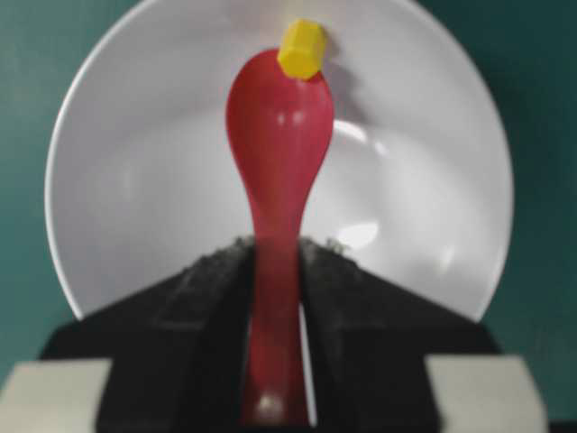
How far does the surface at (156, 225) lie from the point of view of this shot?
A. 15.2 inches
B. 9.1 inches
B

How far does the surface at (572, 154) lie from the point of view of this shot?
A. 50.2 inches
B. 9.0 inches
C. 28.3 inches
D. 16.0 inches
B

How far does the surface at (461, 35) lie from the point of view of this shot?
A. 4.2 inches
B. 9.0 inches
B

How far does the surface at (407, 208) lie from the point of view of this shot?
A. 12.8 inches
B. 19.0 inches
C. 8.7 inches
C

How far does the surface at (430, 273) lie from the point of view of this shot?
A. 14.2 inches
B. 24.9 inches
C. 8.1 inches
C

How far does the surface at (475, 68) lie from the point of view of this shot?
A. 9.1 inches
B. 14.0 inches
A

